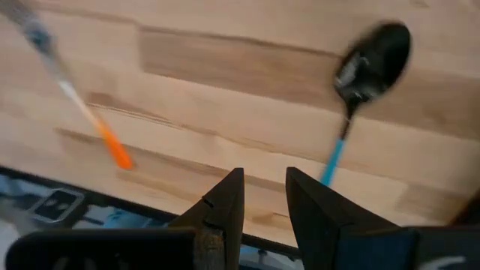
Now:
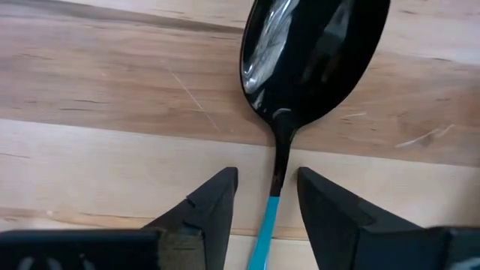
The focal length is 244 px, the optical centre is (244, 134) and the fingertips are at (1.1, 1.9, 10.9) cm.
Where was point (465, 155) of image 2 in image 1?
[470, 132]
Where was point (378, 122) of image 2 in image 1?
[410, 106]
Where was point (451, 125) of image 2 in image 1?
[459, 113]
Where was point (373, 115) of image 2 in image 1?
[407, 102]
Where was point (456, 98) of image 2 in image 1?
[463, 98]
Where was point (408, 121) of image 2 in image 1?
[429, 108]
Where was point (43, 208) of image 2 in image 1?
[219, 131]
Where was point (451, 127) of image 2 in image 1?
[459, 115]
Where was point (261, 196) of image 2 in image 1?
[334, 139]
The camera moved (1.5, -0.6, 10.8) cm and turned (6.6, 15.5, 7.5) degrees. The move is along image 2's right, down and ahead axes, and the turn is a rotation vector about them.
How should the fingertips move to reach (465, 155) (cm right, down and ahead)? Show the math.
Match in image 1: (470, 132)
Lens distortion: small
Without the rotation = (470, 132) rotated by (-6.6, -15.5, -7.5) degrees = (370, 138)
Shift in x = 370 - 465 = -95 px
Pixels from centre = 370 - 244 = 126 px
Depth = (focal length · move right - pixels from centre · move ahead) / shift = (244 · 1.5 - 126 · 10.8) / (-95) = (366 - 1360.8) / (-95) = -994.8 / (-95) = 10.5 cm
Right of the camera = (x - centre x) · depth / focal length = (465 - 244) · 10.5 / 244 = 9.5 cm
Down from the camera = (y - centre y) · depth / focal length = (155 - 134) · 10.5 / 244 = 0.9 cm
From the fingertips = (right, down, depth) - fingertips = (9.5, 0.9, 10.5) - (1.1, 1.9, 10.9) = (8.4, -1.0, -0.4) cm
Would the fingertips close on that exact spot? no
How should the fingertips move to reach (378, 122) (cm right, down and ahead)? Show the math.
Match in image 1: (410, 106)
Lens distortion: small
Without the rotation = (410, 106) rotated by (-6.6, -15.5, -7.5) degrees = (323, 121)
Shift in x = 323 - 378 = -55 px
Pixels from centre = 323 - 244 = 79 px
Depth = (focal length · move right - pixels from centre · move ahead) / shift = (244 · 1.5 - 79 · 10.8) / (-55) = (366 - 853.2) / (-55) = -487.2 / (-55) = 8.9 cm
Right of the camera = (x - centre x) · depth / focal length = (378 - 244) · 8.9 / 244 = 4.9 cm
Down from the camera = (y - centre y) · depth / focal length = (122 - 134) · 8.9 / 244 = -0.4 cm
From the fingertips = (right, down, depth) - fingertips = (4.9, -0.4, 8.9) - (1.1, 1.9, 10.9) = (3.8, -2.3, -2.0) cm
Would the fingertips close on that exact spot? no
